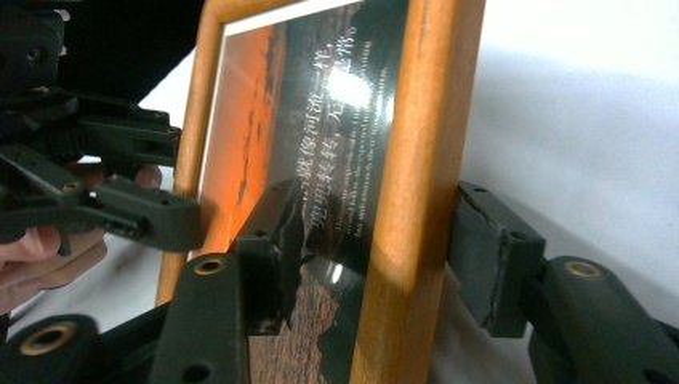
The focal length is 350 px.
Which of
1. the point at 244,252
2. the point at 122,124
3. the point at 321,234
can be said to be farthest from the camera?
the point at 122,124

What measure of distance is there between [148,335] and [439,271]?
0.064 meters

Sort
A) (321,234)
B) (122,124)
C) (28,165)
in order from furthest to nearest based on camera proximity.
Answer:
1. (122,124)
2. (28,165)
3. (321,234)

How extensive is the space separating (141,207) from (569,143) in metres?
0.162

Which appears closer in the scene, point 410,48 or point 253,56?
point 410,48

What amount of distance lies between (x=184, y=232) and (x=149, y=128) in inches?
2.99

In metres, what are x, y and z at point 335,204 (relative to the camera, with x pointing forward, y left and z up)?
(0.090, 0.001, -0.003)

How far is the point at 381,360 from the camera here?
0.075 m

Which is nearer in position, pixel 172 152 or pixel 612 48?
pixel 612 48

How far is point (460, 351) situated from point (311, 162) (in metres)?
0.077

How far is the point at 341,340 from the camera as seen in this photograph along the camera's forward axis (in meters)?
0.083

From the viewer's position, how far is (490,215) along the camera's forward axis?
0.074 m

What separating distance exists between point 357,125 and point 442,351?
0.080m

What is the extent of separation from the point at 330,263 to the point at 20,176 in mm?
135

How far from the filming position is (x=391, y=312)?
2.94 inches

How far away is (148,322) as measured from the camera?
0.064 m

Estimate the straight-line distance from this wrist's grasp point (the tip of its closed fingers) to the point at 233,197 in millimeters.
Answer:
60

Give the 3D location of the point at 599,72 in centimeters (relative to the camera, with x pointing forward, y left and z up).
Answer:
(13.6, -10.3, 4.7)

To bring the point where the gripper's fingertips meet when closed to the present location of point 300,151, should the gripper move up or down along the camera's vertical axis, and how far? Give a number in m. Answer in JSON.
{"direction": "up", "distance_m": 0.018}

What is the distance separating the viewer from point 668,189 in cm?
10.5

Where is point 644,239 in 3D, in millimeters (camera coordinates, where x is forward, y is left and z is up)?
(102, -90, -14)

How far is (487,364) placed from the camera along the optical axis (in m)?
0.106

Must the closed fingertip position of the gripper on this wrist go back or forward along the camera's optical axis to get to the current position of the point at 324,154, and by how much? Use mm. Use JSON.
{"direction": "back", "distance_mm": 18}

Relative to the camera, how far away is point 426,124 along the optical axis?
2.93 inches

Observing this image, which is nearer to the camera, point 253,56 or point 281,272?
point 281,272

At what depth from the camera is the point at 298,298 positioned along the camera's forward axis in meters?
0.093

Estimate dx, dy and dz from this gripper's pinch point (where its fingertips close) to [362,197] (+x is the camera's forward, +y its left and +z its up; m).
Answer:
(-0.028, 0.003, 0.005)
